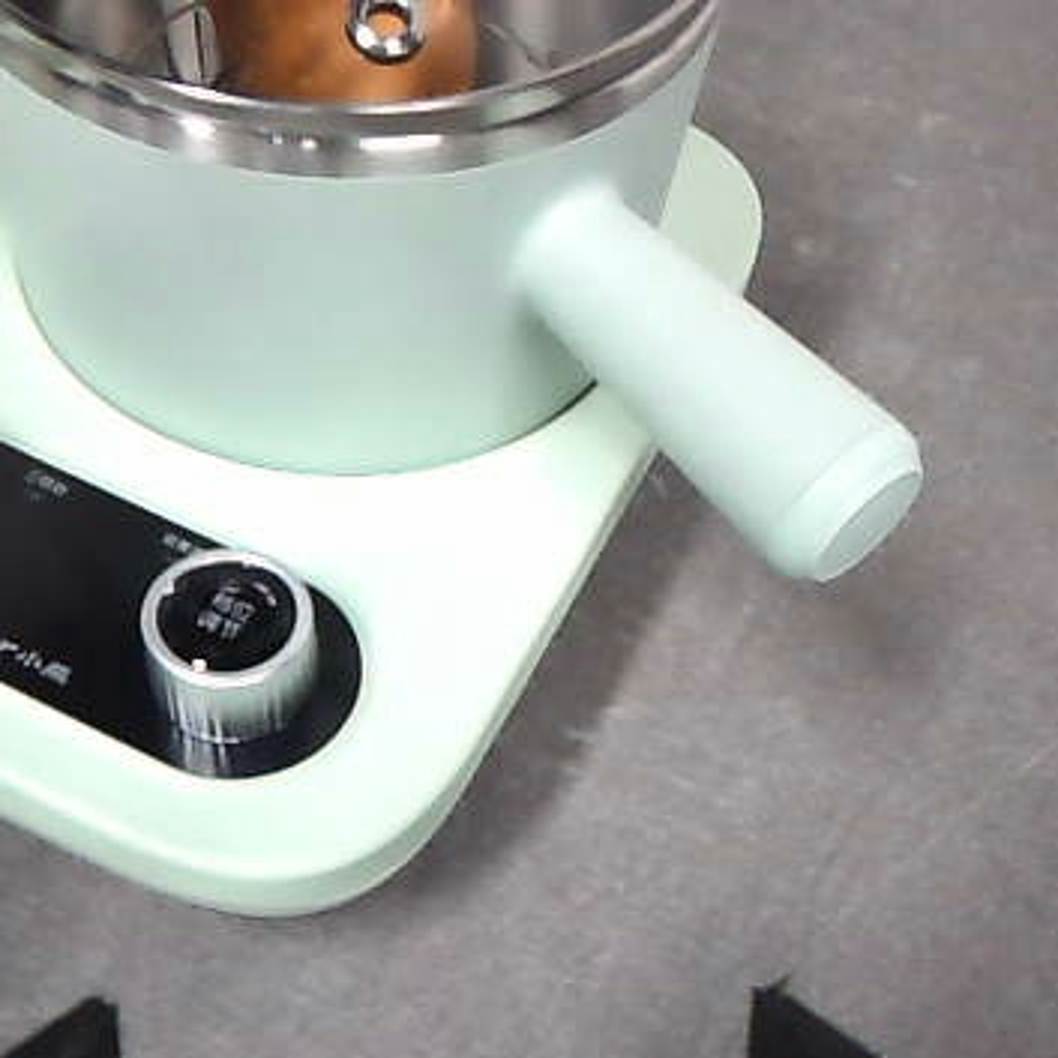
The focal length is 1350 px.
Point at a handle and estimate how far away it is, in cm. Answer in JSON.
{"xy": [798, 457], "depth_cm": 22.8}
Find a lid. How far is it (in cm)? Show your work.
Pixel: (310, 106)
Endpoints: (34, 86), (657, 86)
Apparent size = 657 - 34 = 623 px
Actual size ≈ 11.3 cm
Distance = focal length · actual size / apparent size = 1350 · 11.3 / 623 = 24.5 cm
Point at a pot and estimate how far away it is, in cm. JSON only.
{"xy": [337, 286], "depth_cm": 25.7}
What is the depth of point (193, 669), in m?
0.25
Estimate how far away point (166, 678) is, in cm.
25.5
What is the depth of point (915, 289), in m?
0.43
